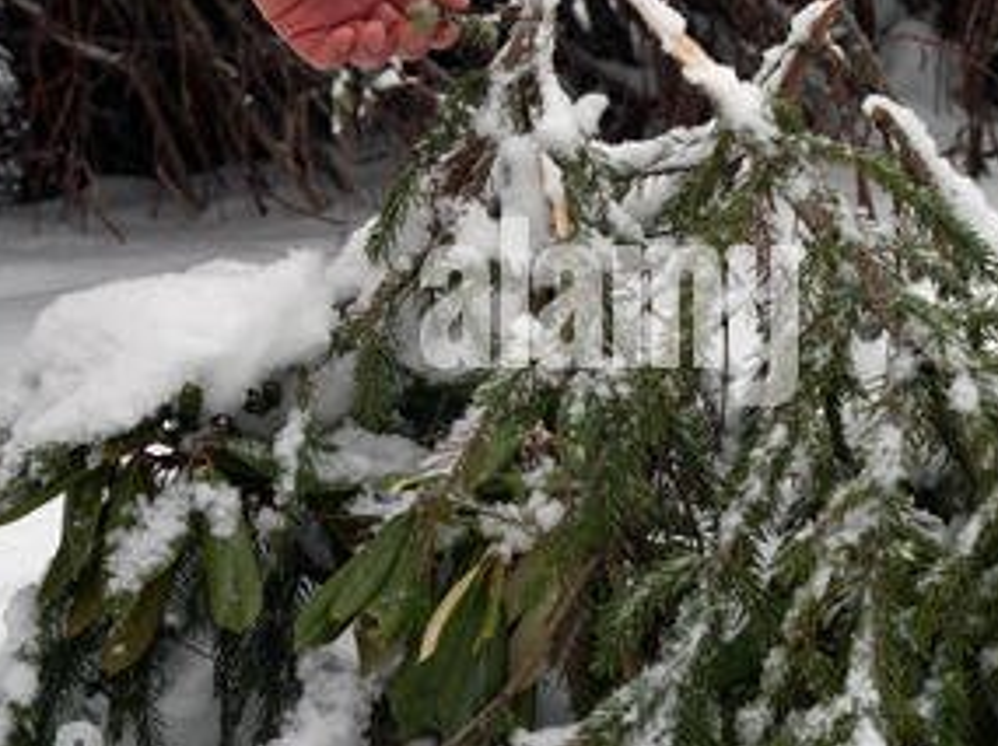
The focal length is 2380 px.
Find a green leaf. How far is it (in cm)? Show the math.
Location: (453, 670)
Opposite edges: (411, 737), (495, 569)
Size in the image = √((495 − 411)² + (737 − 569)²) = 188 px
Real size ≈ 13.0 cm
Distance = focal length × real size ÷ size in the image = 2380 × 13.0 ÷ 188 = 164.6 cm
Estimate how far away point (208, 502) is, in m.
1.725
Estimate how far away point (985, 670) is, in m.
1.545
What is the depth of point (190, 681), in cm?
181.0
